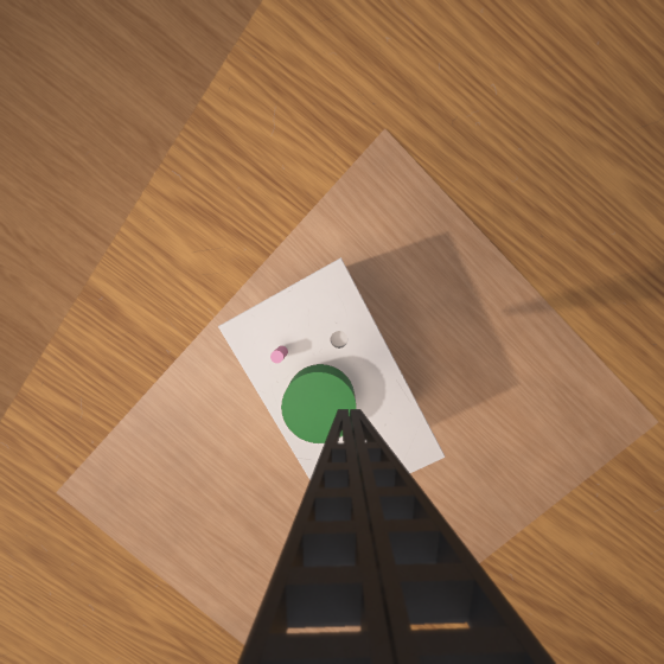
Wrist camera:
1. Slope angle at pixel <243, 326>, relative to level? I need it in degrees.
0°
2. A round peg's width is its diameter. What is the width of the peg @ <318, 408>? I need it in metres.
0.04 m
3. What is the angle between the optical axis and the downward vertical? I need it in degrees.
9°
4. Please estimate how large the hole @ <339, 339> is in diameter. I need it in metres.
0.01 m
